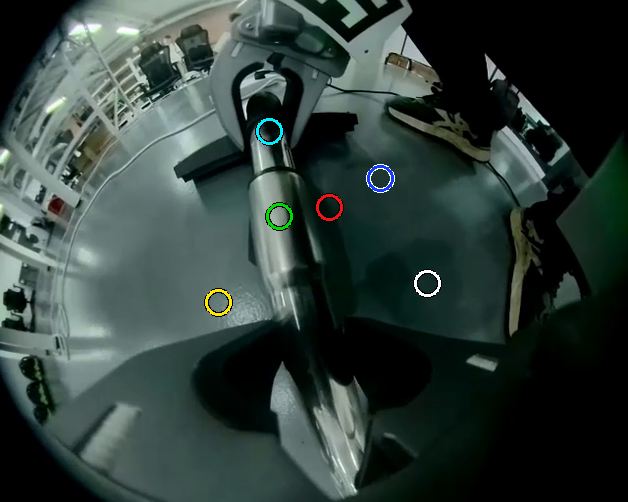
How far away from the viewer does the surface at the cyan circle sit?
Roughly 118mm
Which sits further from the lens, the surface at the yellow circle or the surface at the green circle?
The surface at the yellow circle
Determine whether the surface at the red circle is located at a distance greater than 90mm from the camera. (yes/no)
Yes
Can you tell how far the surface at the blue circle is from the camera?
Roughly 185mm
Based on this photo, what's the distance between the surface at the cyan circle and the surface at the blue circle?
Roughly 152mm
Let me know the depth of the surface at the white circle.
Roughly 135mm
